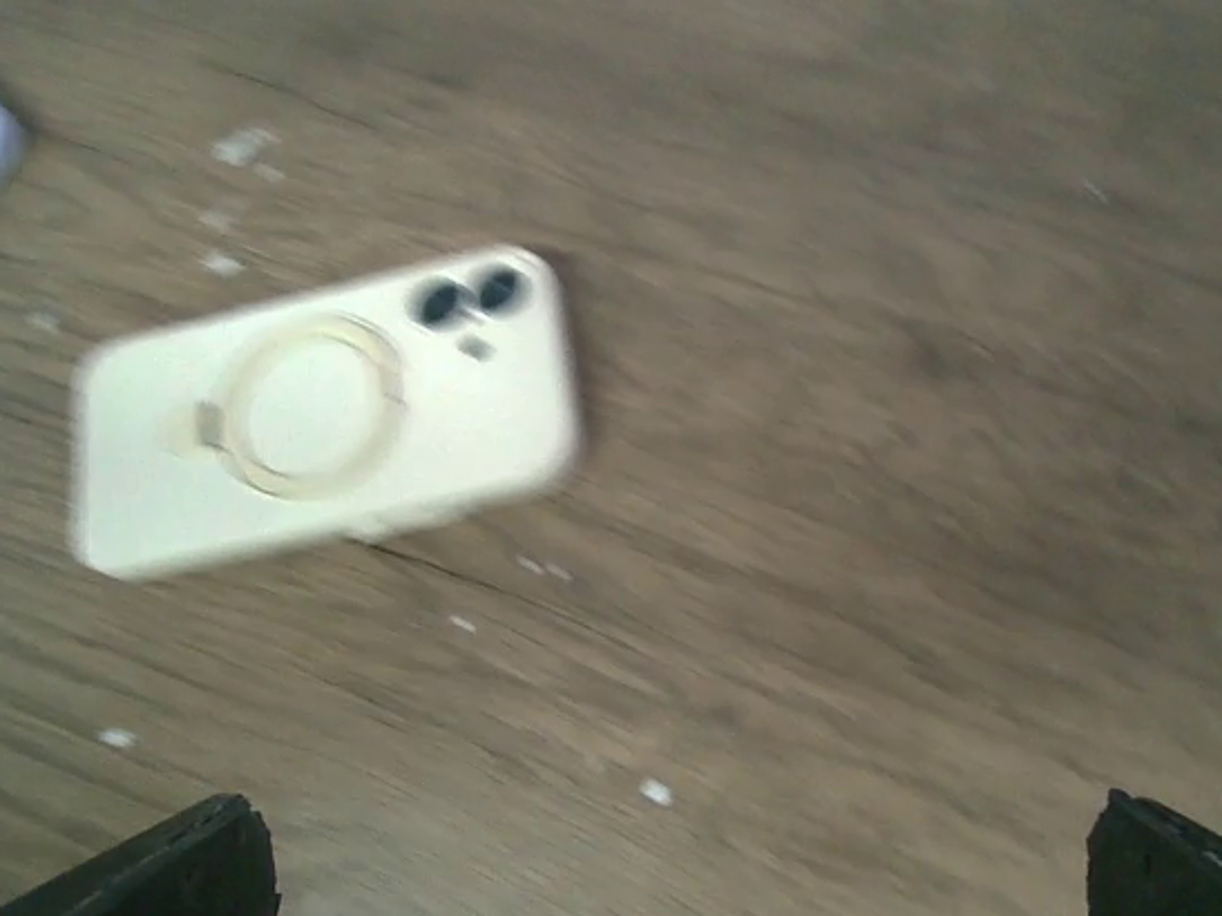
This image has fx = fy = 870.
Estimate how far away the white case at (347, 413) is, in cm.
26.2
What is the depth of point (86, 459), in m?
0.259
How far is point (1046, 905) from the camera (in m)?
0.204
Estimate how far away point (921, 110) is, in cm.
26.6
